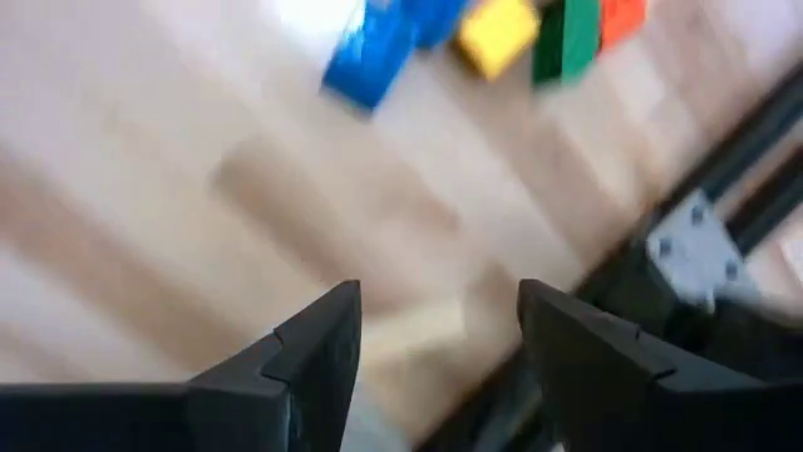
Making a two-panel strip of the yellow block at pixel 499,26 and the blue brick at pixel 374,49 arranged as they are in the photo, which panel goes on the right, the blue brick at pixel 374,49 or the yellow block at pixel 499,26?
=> the yellow block
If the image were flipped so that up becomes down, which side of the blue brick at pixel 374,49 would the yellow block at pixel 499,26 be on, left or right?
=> right
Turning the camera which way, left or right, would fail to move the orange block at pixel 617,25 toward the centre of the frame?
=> left
